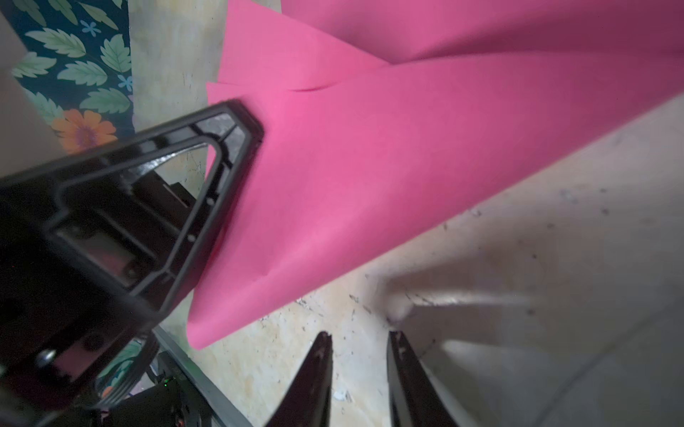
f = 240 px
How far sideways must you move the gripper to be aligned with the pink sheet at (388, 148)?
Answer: Right 0.011 m.
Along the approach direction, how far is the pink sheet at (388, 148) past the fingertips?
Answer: 0.015 m.
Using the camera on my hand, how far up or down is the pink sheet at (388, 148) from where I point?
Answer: Up 0.069 m.
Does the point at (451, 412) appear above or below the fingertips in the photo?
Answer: Below.
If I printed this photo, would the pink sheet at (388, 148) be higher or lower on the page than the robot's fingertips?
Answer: Higher.
